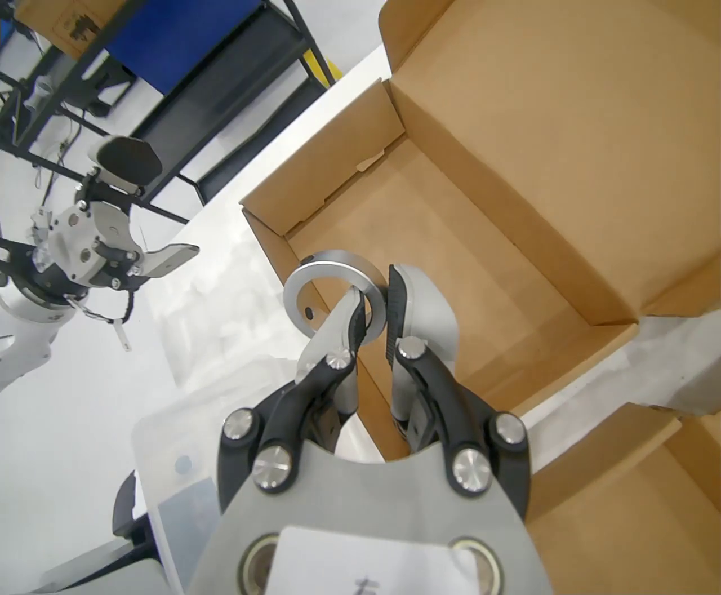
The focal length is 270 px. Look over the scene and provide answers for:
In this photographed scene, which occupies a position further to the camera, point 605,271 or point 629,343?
point 629,343

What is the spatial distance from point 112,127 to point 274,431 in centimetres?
294.8

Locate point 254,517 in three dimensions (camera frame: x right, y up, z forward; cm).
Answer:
(-2.3, -4.6, 5.1)

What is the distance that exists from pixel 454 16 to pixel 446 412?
13.11 inches

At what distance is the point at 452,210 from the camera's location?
293 mm

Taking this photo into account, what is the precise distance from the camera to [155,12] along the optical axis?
0.86m

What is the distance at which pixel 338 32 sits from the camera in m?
1.38

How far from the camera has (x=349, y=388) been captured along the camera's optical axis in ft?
0.28

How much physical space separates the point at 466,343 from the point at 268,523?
9.74 inches

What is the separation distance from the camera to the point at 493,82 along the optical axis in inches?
8.67

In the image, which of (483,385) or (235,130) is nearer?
(483,385)

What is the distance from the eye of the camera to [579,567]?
207 mm

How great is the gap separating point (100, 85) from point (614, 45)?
312.3cm

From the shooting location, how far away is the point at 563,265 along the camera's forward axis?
8.46 inches

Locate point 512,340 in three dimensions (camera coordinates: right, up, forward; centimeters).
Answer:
(13.8, -5.2, 25.4)

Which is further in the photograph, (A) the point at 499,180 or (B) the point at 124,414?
(B) the point at 124,414

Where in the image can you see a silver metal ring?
(332, 285)

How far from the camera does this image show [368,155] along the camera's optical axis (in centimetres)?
32.0
